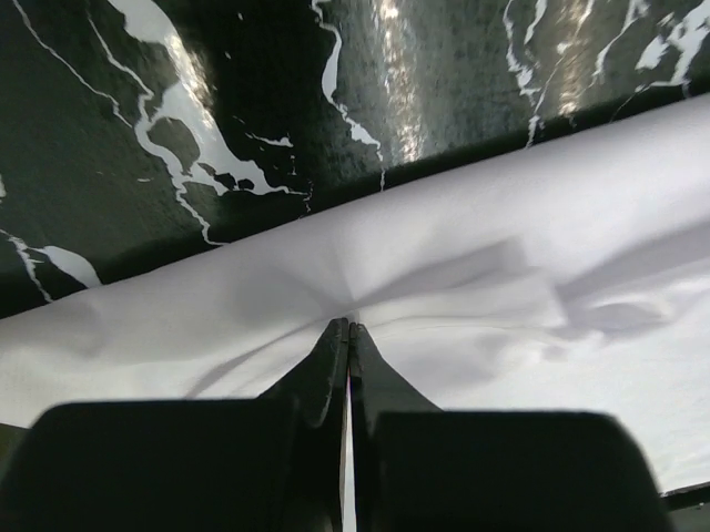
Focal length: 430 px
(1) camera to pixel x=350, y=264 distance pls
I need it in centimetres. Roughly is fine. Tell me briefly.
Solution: Relative to the camera, pixel x=350, y=264 sits at a depth of 14 cm.
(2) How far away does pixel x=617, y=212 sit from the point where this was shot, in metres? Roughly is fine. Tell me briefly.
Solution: From where the picture was taken, pixel x=617, y=212 is about 0.14 m away.
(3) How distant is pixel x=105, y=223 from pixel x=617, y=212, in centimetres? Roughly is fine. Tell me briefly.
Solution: The direct distance between pixel x=617, y=212 and pixel x=105, y=223 works out to 16 cm.
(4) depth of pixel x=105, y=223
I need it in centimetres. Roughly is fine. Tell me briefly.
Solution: Relative to the camera, pixel x=105, y=223 sits at a depth of 12 cm.
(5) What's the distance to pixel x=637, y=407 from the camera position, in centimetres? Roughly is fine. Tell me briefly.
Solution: Along the camera's viewing axis, pixel x=637, y=407 is 24 cm out.
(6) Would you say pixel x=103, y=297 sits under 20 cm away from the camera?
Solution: Yes
